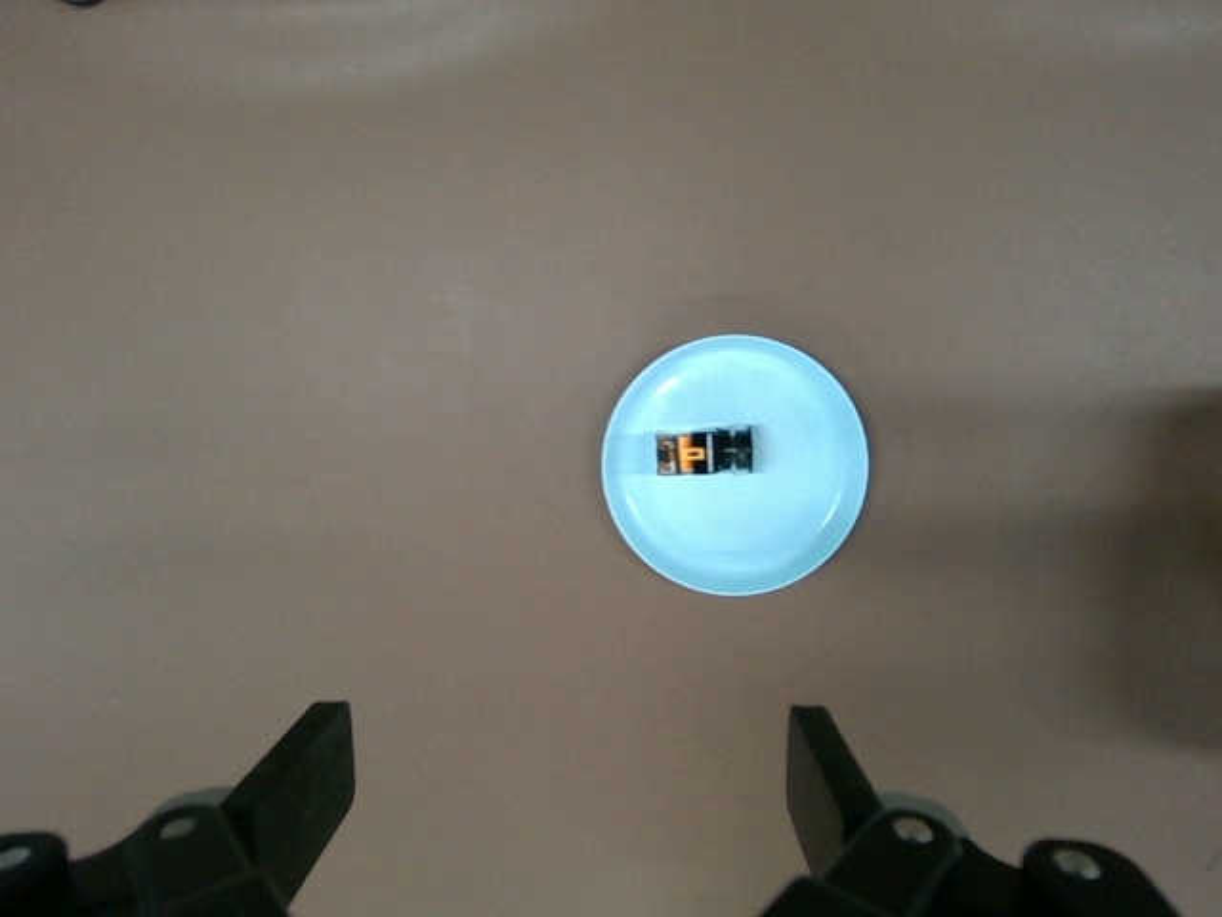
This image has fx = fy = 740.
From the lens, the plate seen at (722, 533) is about 54.1 centimeters away.
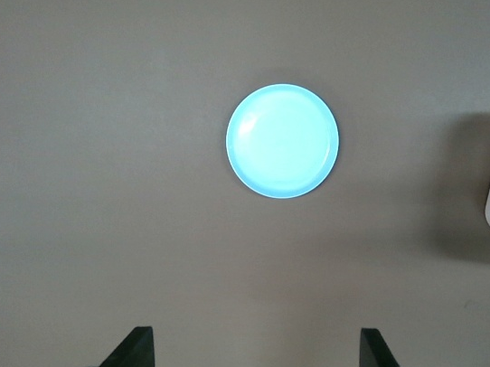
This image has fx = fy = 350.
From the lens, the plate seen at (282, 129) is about 58.2 centimeters away.
